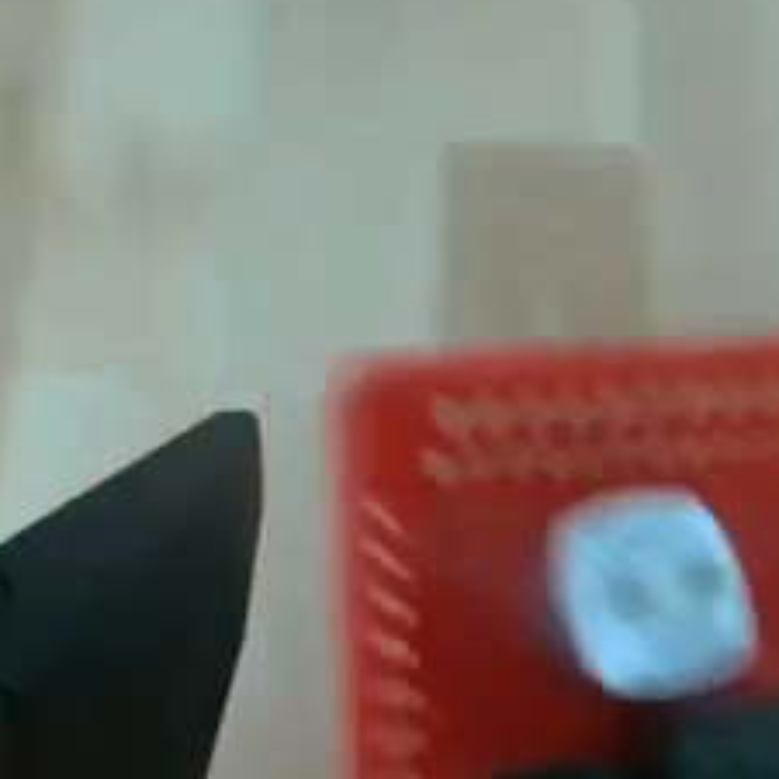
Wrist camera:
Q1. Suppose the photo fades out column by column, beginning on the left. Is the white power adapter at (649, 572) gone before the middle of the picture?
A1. No.

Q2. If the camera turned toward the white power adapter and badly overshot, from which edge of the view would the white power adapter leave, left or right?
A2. Left.

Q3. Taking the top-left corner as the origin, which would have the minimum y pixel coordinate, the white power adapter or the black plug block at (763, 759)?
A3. The white power adapter.

